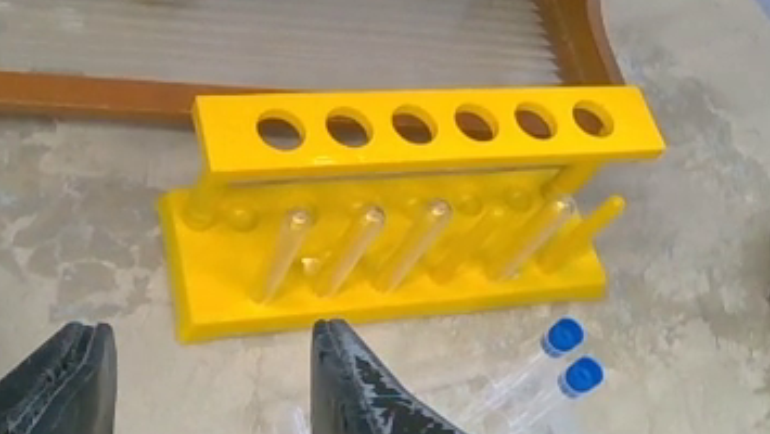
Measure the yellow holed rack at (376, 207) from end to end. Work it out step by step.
Real size ≈ 21.2 cm
Edges: (163, 222), (590, 177)
Apparent size = √((590 - 163)² + (222 - 177)²) = 429 px
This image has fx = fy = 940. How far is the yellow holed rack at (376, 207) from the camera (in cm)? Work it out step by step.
Depth = focal length × real size / apparent size = 940 × 21.2 / 429 = 46.5 cm
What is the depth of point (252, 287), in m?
0.44
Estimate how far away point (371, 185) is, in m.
0.43
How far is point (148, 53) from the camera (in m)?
0.52
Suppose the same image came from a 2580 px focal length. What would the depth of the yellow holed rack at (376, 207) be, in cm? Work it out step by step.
Depth = focal length × real size / apparent size = 2580 × 21.2 / 429 = 127.5 cm
